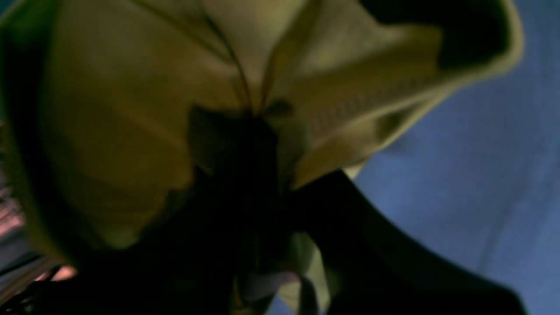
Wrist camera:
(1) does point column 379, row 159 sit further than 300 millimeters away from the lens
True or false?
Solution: false
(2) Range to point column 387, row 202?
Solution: 120 millimeters
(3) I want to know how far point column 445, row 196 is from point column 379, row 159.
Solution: 33 millimeters
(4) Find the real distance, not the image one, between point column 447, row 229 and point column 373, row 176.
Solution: 42 millimeters
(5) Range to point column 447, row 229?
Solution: 113 millimeters
